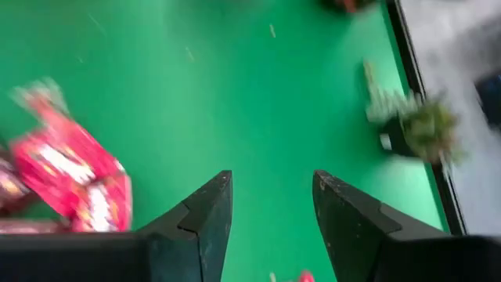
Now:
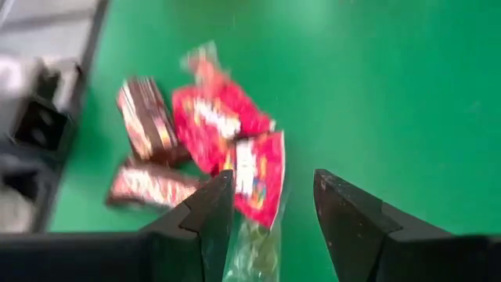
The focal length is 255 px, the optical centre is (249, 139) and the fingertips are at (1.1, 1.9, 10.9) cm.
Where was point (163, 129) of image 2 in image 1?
[7, 181]
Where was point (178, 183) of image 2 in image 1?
[32, 229]
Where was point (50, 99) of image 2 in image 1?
out of view
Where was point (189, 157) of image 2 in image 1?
[41, 205]
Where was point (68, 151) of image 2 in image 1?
out of view
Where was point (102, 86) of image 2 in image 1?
out of view
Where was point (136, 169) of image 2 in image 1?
out of view
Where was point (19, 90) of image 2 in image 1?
out of view
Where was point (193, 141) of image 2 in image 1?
[45, 188]
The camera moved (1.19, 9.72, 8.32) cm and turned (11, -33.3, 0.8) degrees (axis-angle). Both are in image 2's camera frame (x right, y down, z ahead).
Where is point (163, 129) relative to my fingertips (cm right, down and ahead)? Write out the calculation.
Match in image 1: (7, 181)
Lens distortion: small
Without the rotation = (7, 181) rotated by (-11, 33.3, -0.8) degrees = (199, 218)
Disparity in y = 218 - 129 = 89 px
Pixels from centre = 218 - 139 = 79 px
Depth = (focal length × move down - pixels from centre × move ahead) / disparity = (255 × 9.72 - 79 × 8.32) / 89 = (2478.6 - 657.28) / 89 = 1821.32 / 89 = 20.5 cm
Right of the camera = (x - centre x) × depth / focal length = (163 - 249) × 20.5 / 255 = -6.9 cm
Down from the camera = (y - centre y) × depth / focal length = (129 - 139) × 20.5 / 255 = -0.8 cm
Offset = (right, down, depth) - fingertips = (-6.9, -0.8, 20.5) - (1.1, 1.9, 10.9) = (-8.0, -2.7, 9.6) cm
Between the fingers? no
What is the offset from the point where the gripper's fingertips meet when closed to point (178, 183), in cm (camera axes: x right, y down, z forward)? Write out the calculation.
Match in image 1: (32, 229)
Lens distortion: small
Without the rotation = (32, 229) rotated by (-11, 33.3, -0.8) degrees = (211, 261)
Disparity in y = 261 - 183 = 78 px
Pixels from centre = 261 - 139 = 122 px
Depth = (focal length × move down - pixels from centre × move ahead) / disparity = (255 × 9.72 - 122 × 8.32) / 78 = (2478.6 - 1015.04) / 78 = 1463.56 / 78 = 18.8 cm
Right of the camera = (x - centre x) × depth / focal length = (178 - 249) × 18.8 / 255 = -5.2 cm
Down from the camera = (y - centre y) × depth / focal length = (183 - 139) × 18.8 / 255 = 3.2 cm
Offset = (right, down, depth) - fingertips = (-5.2, 3.2, 18.8) - (1.1, 1.9, 10.9) = (-6.3, 1.3, 7.9) cm
Between the fingers? no
